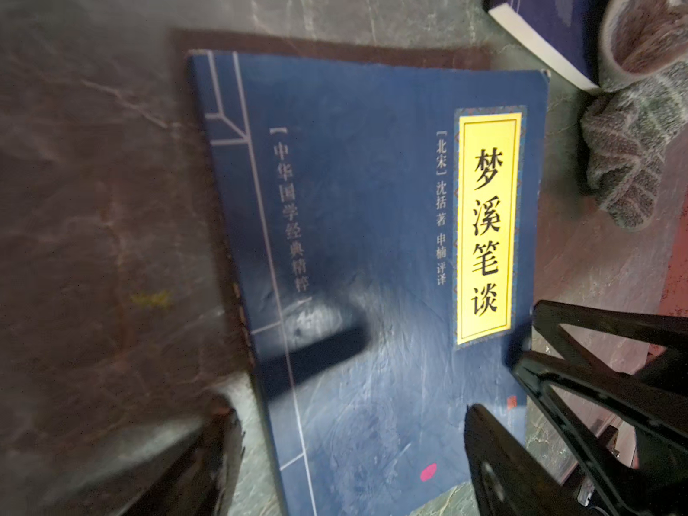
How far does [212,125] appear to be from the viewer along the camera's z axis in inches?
2.82

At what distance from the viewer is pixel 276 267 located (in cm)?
8.6

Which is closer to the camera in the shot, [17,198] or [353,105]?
[17,198]

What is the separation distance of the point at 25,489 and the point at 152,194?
0.074 meters

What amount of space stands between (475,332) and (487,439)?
0.063m

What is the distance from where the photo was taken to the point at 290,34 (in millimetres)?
86

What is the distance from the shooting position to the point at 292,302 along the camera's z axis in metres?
0.091

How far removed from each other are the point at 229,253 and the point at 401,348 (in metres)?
0.075

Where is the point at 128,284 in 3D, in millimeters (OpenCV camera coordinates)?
(-55, 6, 77)

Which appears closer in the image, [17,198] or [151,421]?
[17,198]

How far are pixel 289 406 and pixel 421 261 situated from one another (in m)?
0.068

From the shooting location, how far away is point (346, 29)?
9.4 cm

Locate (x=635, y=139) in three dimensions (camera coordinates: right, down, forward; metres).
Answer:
(0.183, -0.069, 0.176)

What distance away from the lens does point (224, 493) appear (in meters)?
0.085

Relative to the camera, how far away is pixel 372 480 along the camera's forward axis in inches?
4.96

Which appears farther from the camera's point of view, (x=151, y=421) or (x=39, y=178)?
(x=151, y=421)

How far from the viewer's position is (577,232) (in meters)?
0.224
